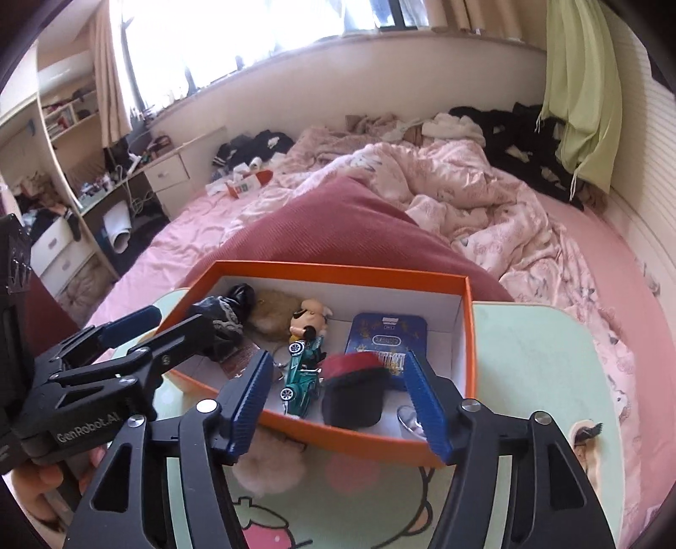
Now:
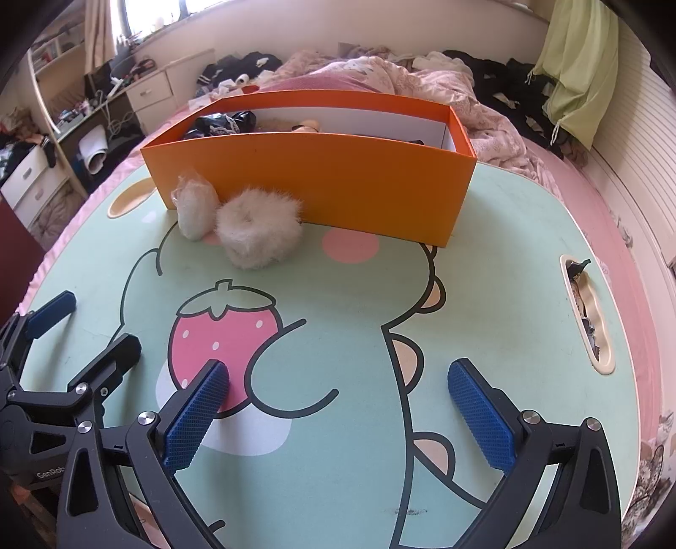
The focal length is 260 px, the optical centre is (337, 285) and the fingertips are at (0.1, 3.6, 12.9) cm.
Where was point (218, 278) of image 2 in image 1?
[240, 495]
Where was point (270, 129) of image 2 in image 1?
[270, 306]
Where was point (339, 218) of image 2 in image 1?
[341, 448]
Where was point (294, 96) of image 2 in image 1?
[294, 269]
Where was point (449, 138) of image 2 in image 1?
[462, 321]
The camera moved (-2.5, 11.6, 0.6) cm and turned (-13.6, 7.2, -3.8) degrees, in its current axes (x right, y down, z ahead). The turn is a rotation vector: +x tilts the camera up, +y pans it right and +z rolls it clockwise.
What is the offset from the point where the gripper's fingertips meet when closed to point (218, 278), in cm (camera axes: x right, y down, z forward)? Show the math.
In image 1: (240, 495)
Lens distortion: too large to triangulate
Depth ≈ 14.7 cm
Right of the camera ≈ -7.2 cm
Down from the camera ≈ -0.4 cm
From the fingertips = (right, down, depth) - fingertips = (-7.2, -0.4, 14.7) - (0.1, 3.6, 12.9) = (-7.3, -4.0, 1.8) cm
Between the fingers? no
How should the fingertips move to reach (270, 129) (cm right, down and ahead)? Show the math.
In image 1: (270, 306)
Lens distortion: too large to triangulate
Depth ≈ 22.0 cm
Right of the camera ≈ -6.6 cm
Down from the camera ≈ -15.6 cm
From the fingertips = (right, down, depth) - fingertips = (-6.6, -15.6, 22.0) - (0.1, 3.6, 12.9) = (-6.7, -19.2, 9.1) cm
Between the fingers? no
